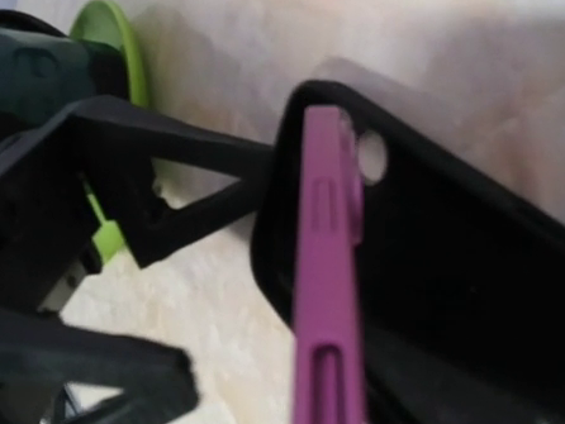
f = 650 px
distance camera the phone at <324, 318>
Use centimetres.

Looks like 7.6 centimetres.

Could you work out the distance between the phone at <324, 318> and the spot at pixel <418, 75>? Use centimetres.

The distance is about 11.0 centimetres.

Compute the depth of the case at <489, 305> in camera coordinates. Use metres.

0.150 metres.

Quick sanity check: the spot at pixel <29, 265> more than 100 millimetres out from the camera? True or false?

True.

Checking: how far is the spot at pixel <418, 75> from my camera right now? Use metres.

Approximately 0.169 metres.

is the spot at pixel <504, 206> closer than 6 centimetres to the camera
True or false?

False.

